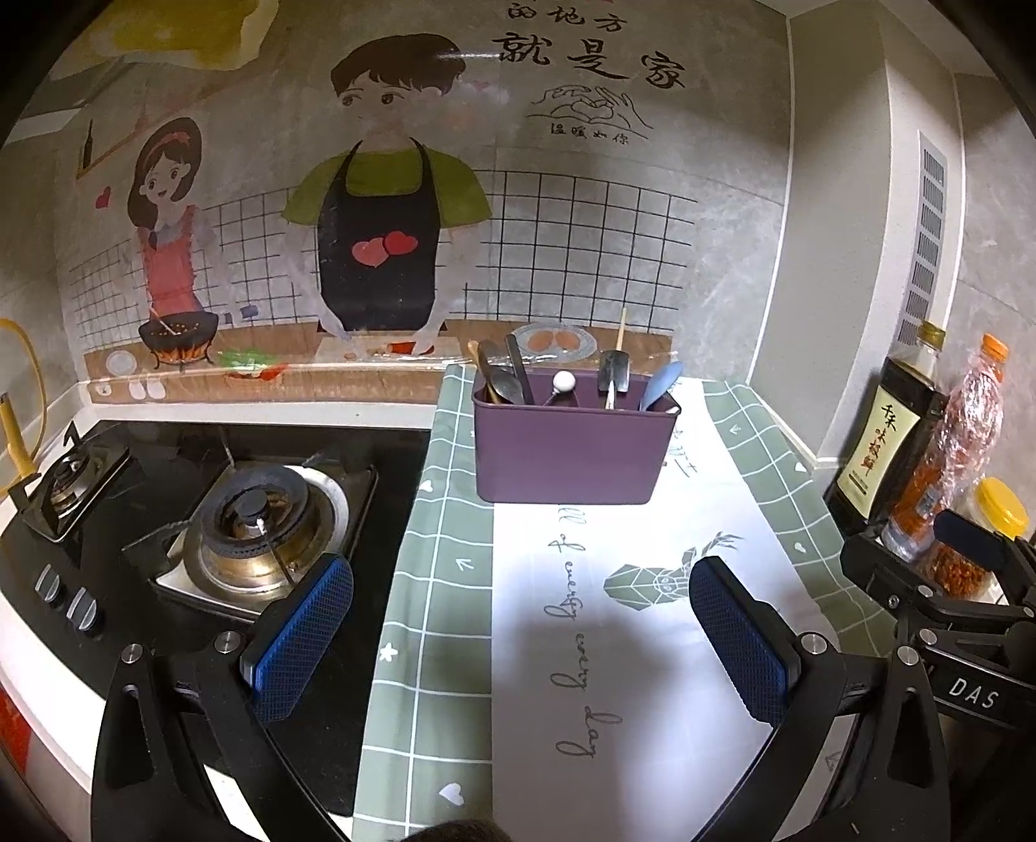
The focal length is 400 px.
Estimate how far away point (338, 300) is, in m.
0.467
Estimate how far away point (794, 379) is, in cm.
43.5
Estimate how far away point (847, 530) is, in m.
0.336
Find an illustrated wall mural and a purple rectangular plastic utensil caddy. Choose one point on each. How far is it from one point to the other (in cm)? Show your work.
Illustrated wall mural: pixel (401, 185), depth ≈ 39.2 cm
Purple rectangular plastic utensil caddy: pixel (584, 454), depth ≈ 35.6 cm
Offset across the image ≈ 37.4 cm
Depth offset = 39.2 − 35.6 = 3.6 cm
Straight-line distance = √(offset across the image² + depth offset²) = √(37.4² + 3.6²) = 37.6 cm
